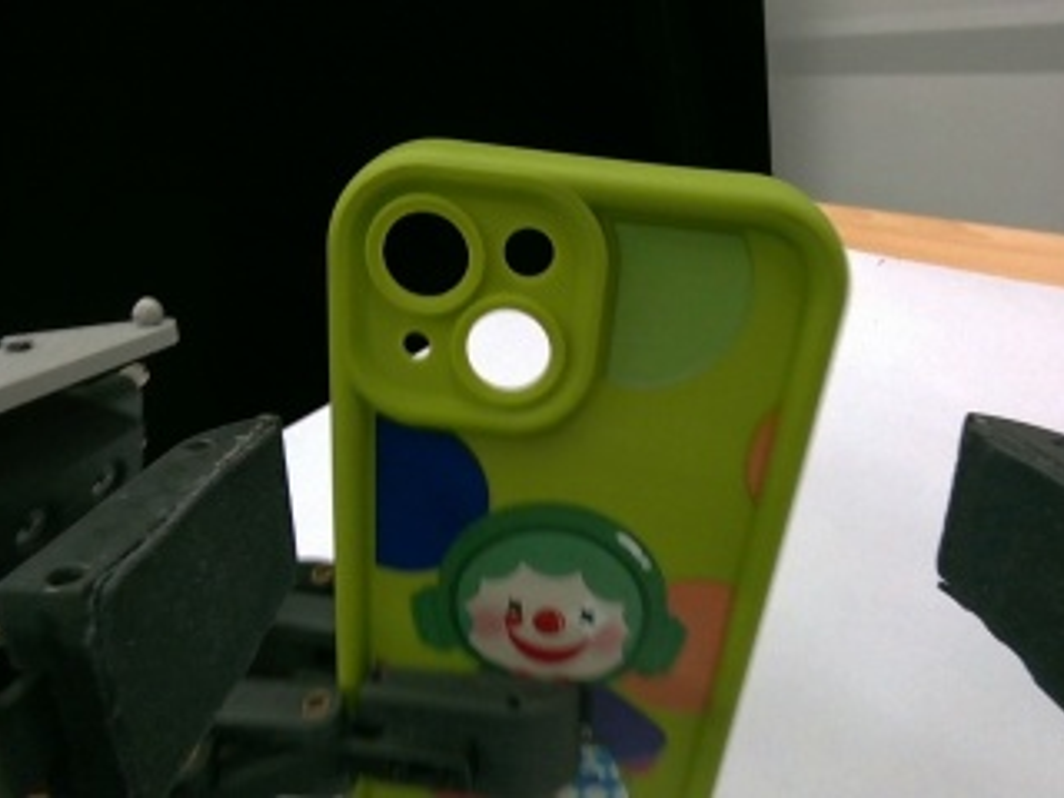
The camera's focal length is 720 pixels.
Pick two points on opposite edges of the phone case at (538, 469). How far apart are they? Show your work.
Actual span: about 7.4 cm
Edges: (336, 447), (788, 498)
Apparent span = sqrt((788 - 336)^2 + (498 - 447)^2) = 455 px
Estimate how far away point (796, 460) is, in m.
0.113
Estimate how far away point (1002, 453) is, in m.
0.083
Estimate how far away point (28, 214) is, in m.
0.845
